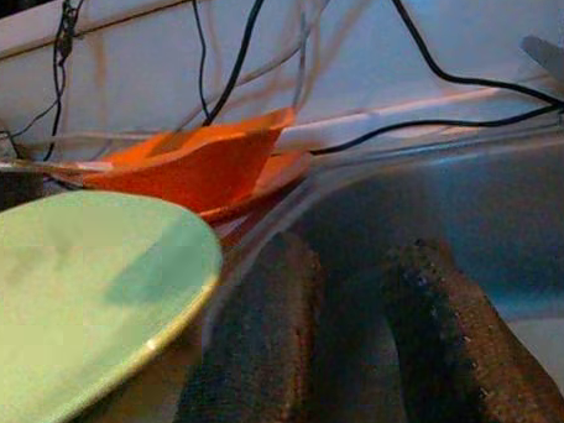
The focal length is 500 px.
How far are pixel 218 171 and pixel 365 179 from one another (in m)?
0.137

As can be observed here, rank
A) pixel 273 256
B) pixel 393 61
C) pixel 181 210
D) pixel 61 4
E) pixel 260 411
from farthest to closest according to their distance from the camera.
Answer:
pixel 61 4, pixel 393 61, pixel 181 210, pixel 273 256, pixel 260 411

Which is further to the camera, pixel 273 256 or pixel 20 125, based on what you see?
pixel 20 125

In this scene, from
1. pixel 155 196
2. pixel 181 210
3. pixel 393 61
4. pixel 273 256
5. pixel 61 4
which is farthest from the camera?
pixel 61 4

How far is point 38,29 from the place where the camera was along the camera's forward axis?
2.070ft

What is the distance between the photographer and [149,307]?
213 mm

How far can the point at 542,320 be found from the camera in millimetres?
411

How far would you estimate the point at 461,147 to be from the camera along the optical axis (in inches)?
16.79

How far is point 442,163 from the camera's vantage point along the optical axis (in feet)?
1.399

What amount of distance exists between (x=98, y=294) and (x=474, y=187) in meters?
0.318

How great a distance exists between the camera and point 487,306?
0.237ft

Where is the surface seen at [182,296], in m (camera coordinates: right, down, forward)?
(-0.042, 0.036, 0.213)

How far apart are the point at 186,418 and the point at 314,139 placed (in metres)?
0.510

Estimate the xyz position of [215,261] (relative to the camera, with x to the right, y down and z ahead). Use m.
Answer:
(-0.030, 0.023, 0.230)

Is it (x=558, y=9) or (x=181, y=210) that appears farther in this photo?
(x=558, y=9)

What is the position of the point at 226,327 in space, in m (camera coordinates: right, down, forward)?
(-0.008, 0.016, 0.071)

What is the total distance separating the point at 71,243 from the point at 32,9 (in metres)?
0.464

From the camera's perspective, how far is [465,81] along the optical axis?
0.447 m

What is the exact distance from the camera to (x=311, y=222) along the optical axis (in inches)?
15.81

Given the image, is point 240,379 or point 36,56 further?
point 36,56

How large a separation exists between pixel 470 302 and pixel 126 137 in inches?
24.52

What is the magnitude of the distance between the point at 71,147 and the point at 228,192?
0.390 m

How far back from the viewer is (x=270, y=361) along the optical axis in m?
0.064
